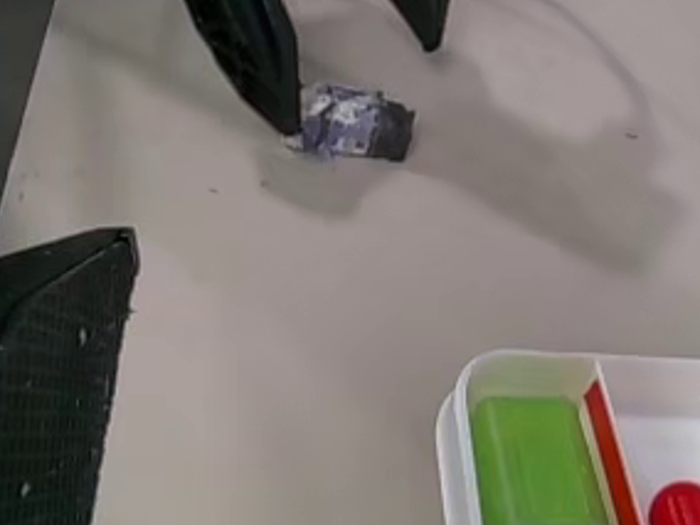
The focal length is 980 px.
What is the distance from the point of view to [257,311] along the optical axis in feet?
0.850

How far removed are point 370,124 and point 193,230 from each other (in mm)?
67

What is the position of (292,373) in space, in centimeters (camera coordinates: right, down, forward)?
(-1.4, 2.7, 24.7)

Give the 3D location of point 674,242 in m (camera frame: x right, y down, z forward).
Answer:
(0.103, -0.006, 0.303)

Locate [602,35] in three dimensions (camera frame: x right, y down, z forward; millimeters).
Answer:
(104, -93, 387)

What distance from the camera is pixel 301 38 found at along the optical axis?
0.355 m

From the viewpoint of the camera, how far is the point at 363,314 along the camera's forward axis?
0.263 m

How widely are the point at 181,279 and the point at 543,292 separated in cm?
10.3

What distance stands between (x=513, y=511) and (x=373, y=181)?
12.3 centimetres

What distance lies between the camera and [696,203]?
1.040 ft

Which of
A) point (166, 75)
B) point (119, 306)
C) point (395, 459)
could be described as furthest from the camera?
point (166, 75)

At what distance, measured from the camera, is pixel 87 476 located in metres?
0.090

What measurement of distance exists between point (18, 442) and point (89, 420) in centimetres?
1.7

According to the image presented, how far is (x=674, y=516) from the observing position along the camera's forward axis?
8.57 inches

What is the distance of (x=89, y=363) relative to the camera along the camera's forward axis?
9.1 centimetres

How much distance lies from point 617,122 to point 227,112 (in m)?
0.140

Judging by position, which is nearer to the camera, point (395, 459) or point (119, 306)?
point (119, 306)

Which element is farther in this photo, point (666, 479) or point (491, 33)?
point (491, 33)

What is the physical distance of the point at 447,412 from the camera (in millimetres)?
227

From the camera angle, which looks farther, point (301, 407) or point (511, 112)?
point (511, 112)

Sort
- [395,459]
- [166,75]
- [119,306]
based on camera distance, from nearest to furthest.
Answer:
1. [119,306]
2. [395,459]
3. [166,75]

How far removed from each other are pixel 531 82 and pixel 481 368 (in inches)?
6.35

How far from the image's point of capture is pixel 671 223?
0.310 meters
